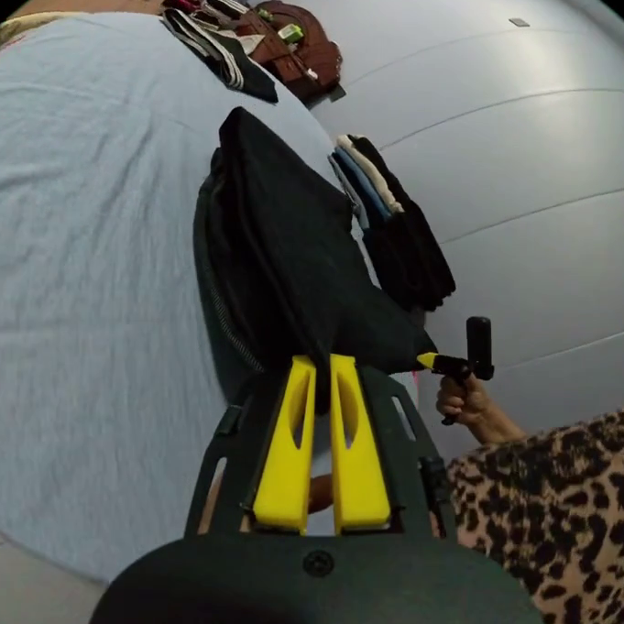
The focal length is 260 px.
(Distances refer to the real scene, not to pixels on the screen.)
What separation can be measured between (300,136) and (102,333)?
2.369 feet

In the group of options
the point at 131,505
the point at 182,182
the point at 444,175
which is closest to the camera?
the point at 131,505

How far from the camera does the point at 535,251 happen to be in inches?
29.77

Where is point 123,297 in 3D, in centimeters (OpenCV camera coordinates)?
(-13.8, -1.7, 16.2)

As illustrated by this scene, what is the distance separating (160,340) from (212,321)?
5.5 centimetres

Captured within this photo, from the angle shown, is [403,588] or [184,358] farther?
[184,358]

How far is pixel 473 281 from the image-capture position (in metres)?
0.904

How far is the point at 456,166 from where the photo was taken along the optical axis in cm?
90.6

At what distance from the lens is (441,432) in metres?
0.944

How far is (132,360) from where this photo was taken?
15.2cm

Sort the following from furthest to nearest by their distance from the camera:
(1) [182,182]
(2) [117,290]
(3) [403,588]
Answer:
(1) [182,182] > (2) [117,290] > (3) [403,588]

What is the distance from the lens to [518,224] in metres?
0.787

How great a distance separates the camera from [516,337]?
814 millimetres

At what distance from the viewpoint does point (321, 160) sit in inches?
27.88

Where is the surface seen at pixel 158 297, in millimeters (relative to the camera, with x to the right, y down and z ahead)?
(-122, -16, 187)

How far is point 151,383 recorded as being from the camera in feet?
0.516

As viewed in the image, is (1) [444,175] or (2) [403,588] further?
(1) [444,175]

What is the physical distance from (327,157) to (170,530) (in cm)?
94.7

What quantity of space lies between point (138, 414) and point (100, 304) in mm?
81

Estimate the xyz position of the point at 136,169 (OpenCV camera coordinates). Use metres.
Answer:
(-0.168, -0.147, 0.203)

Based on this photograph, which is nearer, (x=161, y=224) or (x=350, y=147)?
(x=161, y=224)

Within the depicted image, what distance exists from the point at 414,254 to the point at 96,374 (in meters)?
0.720

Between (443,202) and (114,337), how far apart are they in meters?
1.148
